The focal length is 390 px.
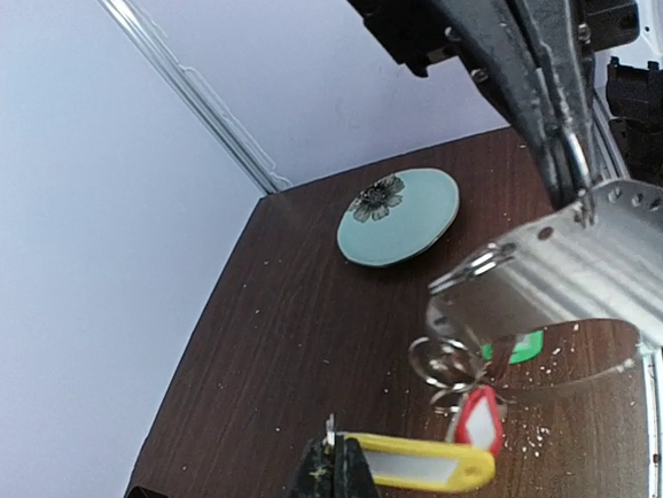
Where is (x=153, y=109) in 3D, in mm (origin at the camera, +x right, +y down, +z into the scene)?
(-364, -286, 699)

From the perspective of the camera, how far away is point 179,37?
676 millimetres

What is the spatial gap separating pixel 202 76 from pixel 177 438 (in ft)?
2.324

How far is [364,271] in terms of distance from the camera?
0.556 metres

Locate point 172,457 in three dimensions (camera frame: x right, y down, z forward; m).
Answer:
(-0.246, 0.322, 0.504)

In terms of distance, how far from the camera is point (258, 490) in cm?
39.8

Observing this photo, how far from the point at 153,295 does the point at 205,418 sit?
248 mm

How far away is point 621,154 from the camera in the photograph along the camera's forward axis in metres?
0.418

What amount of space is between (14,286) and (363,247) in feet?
1.779

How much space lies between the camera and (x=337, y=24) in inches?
23.31

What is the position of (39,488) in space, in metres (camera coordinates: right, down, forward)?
(-0.446, 0.362, 0.392)

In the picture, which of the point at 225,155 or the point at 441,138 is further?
the point at 225,155

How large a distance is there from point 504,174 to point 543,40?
1.662 feet

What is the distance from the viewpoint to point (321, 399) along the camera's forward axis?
0.445m

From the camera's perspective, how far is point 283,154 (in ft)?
2.854

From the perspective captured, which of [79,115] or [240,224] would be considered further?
[240,224]

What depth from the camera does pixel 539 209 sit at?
0.452m

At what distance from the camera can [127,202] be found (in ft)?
2.073

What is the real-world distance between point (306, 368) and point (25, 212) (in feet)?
1.626

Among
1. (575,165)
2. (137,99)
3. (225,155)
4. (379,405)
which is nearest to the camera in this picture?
(575,165)

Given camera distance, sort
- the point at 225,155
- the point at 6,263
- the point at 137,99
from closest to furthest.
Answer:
the point at 6,263 < the point at 137,99 < the point at 225,155

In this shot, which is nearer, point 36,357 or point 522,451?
point 522,451

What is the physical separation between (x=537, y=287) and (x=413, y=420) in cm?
33.7
